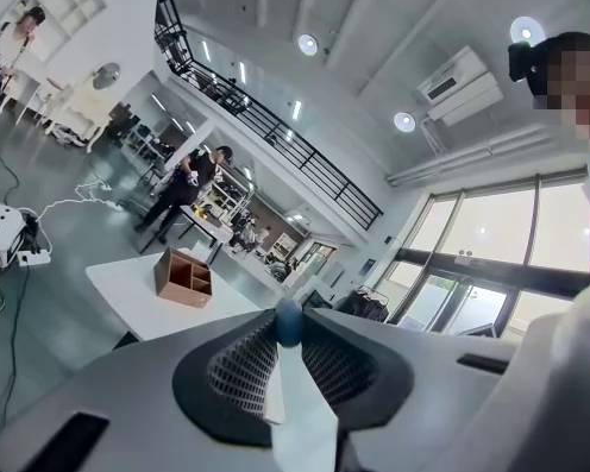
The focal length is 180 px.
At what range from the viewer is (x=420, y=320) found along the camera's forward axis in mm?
2496

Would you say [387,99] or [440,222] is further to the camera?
[387,99]

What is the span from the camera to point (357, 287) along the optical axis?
3.94 meters

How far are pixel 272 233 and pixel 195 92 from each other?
4871 millimetres

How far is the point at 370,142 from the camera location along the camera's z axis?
15.854 ft

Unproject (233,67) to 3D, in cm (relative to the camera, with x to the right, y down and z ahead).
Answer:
(-214.9, -604.4, 466.0)

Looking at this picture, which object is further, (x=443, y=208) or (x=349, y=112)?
(x=349, y=112)

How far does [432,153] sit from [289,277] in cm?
556.9

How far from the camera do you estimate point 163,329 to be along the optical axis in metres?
0.41

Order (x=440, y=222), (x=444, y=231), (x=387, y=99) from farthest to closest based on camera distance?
(x=387, y=99) → (x=440, y=222) → (x=444, y=231)

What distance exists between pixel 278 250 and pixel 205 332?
6.03 m

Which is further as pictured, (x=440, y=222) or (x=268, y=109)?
(x=268, y=109)

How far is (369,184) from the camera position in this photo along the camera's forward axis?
4.99 metres

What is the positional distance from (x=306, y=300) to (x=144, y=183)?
16.271 feet

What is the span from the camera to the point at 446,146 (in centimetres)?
339.3

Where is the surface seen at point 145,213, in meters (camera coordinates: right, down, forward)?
(-2.459, -0.336, 2.416)

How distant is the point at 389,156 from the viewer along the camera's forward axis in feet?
16.21

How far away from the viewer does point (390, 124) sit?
434.9 cm

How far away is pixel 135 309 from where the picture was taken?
1.227 feet

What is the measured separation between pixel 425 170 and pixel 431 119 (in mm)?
1264

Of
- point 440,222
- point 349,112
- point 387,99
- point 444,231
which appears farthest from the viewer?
point 349,112

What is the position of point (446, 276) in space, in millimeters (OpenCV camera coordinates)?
(2533, 715, 2519)

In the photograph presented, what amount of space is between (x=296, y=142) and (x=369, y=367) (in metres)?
5.14
